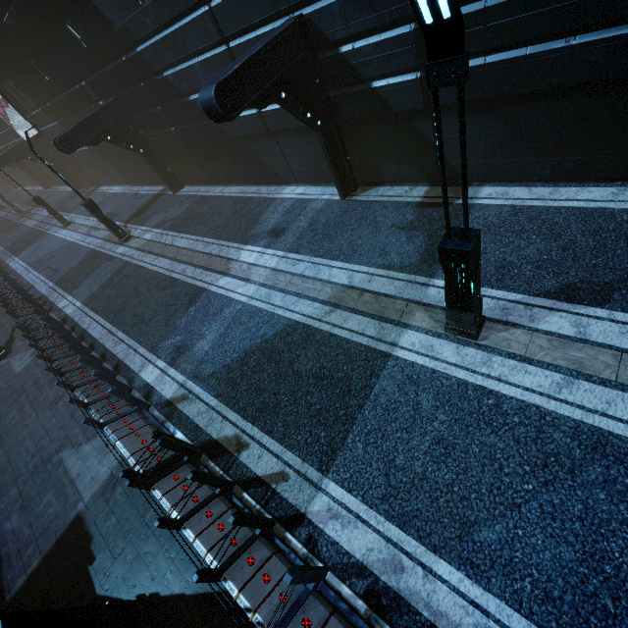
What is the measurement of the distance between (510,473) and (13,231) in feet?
137

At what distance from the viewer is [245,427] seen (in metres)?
7.17

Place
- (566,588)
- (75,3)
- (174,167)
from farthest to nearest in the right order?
(174,167) → (75,3) → (566,588)

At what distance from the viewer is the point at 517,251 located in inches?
282

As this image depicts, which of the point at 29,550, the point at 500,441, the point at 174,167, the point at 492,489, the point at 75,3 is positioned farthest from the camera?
the point at 174,167

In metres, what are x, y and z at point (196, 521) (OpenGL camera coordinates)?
(-2.11, -3.73, -5.64)

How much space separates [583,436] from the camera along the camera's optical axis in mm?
4777

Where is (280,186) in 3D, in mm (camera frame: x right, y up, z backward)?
(-1480, 5555, -13727)

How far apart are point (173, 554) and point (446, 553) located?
16.6 ft

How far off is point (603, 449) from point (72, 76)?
80.6ft

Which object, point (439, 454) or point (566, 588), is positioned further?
point (439, 454)

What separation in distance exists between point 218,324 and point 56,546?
636cm

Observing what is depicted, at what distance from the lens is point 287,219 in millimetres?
11859

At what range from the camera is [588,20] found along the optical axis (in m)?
5.42

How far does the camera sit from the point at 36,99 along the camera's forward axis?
67.3 ft

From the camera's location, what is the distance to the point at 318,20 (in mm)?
7680

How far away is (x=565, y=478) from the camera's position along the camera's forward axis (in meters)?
4.57

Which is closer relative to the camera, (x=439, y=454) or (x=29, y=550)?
(x=439, y=454)

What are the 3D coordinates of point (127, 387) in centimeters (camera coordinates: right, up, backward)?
(-551, -215, -925)

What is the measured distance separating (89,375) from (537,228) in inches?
521

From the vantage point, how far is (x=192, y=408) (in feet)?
26.6

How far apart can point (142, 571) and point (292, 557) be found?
332 cm

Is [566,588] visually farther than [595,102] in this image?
No
